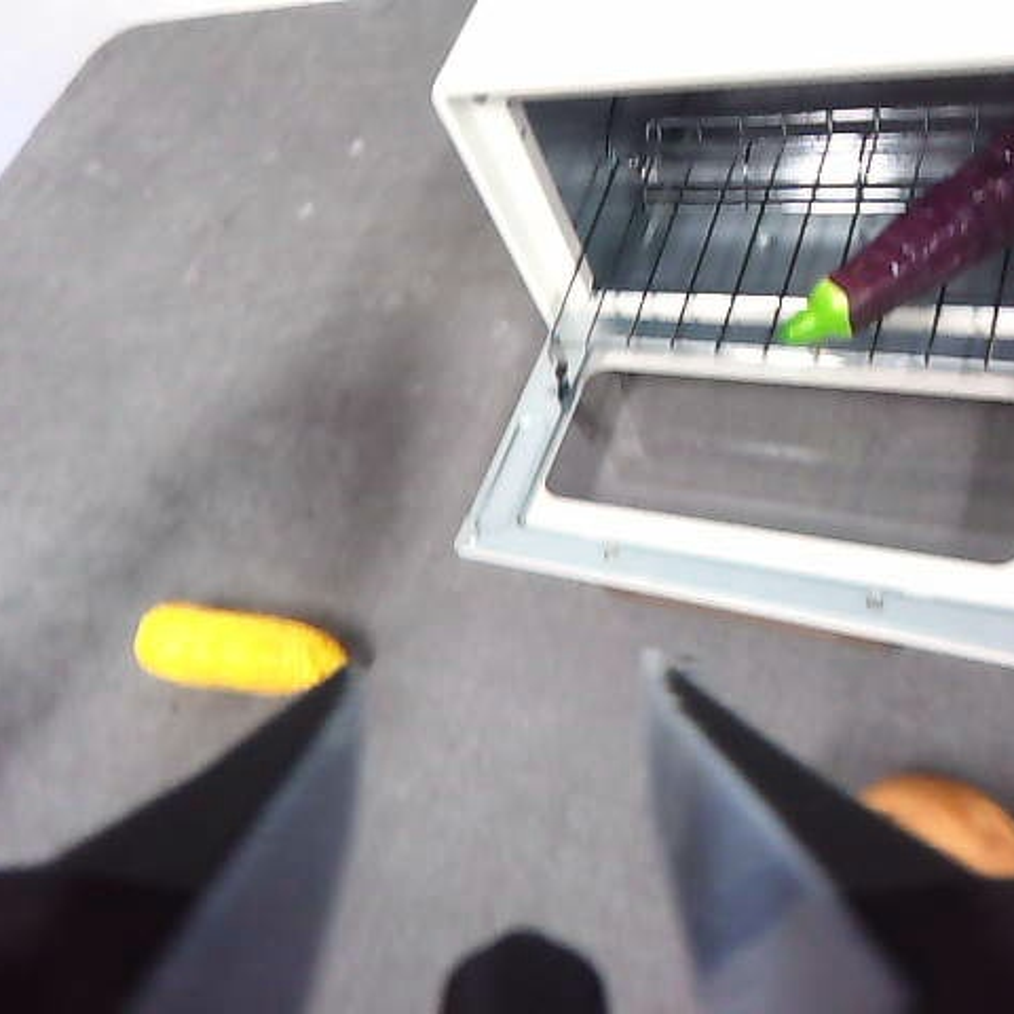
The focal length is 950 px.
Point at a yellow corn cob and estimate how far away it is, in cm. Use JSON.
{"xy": [195, 645], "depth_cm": 52.1}
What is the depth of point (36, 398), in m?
0.749
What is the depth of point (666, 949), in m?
0.405
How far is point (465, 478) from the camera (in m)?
0.569
